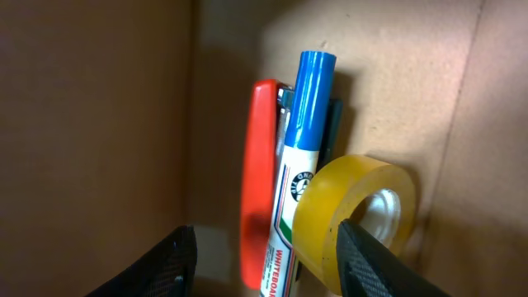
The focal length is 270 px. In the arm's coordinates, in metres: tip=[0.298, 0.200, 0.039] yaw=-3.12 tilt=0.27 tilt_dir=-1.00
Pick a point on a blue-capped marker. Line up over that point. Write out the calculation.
Blue-capped marker: pixel (305, 130)
Going straight down, the gripper lands at: (269, 215)
Error right in the picture ≈ 0.015 m
Error up in the picture ≈ 0.039 m
Picture right, in the arm's axes = (cos(yaw), sin(yaw)) = (cos(-3.12), sin(-3.12)) = (-1.000, -0.022)
Picture up, in the arm's axes = (-sin(yaw), cos(yaw)) = (0.022, -1.000)
Move = error right · picture right + error up · picture up = 0.015 · (-1.000, -0.022) + 0.039 · (0.022, -1.000) = (-0.014, -0.039) m
Target = tip + move = (0.298, 0.200) + (-0.014, -0.039) = (0.284, 0.161) m
Length of the move = √((-0.014)² + (-0.039)²) = 0.041 m
Already lined up (within 0.02 m)? 0.041 ≥ 0.02, so no
